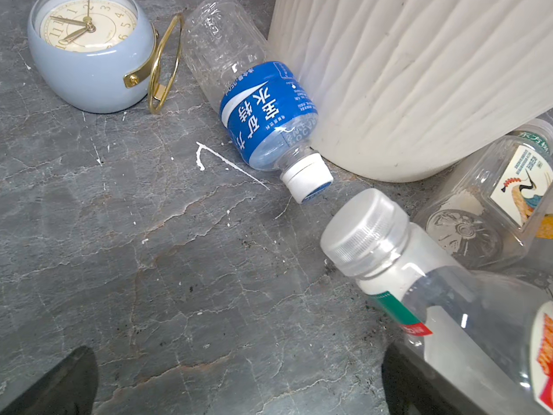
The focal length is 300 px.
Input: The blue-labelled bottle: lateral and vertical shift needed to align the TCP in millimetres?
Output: Right: 13 millimeters; up: 55 millimeters.
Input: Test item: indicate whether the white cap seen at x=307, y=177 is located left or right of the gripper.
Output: Right.
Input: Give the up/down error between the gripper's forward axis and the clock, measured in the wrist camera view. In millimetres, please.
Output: Up: 84 millimeters.
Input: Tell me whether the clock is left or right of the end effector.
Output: Left.
